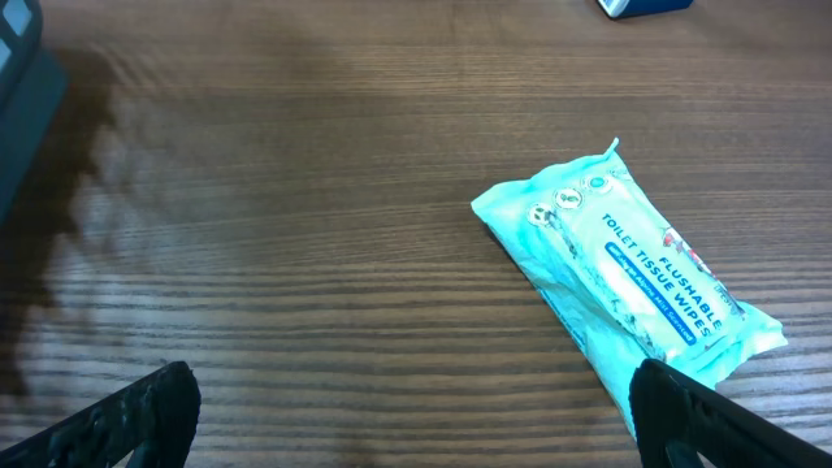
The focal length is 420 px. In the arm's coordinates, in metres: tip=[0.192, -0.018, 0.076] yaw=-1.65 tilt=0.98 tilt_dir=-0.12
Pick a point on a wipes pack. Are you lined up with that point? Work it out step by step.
Wipes pack: at (633, 293)
Where the gripper would land, going straight down: (399, 426)
Offset right in the picture ≈ 0.094 m
Offset up in the picture ≈ 0.049 m
Picture right, in the arm's axes = (cos(yaw), sin(yaw)) = (cos(-1.65), sin(-1.65)) = (-0.079, -0.997)
Picture up, in the arm's axes = (-sin(yaw), cos(yaw)) = (0.997, -0.079)
Move = offset right · picture right + offset up · picture up = 0.094 · (-0.079, -0.997) + 0.049 · (0.997, -0.079) = (0.041, -0.098) m
New position = tip + move = (0.192, -0.018) + (0.041, -0.098) = (0.233, -0.116) m
Length of the move = √(0.041² + (-0.098)²) = 0.106 m
Lined up (within 0.02 m)? 0.106 ≥ 0.02, so no
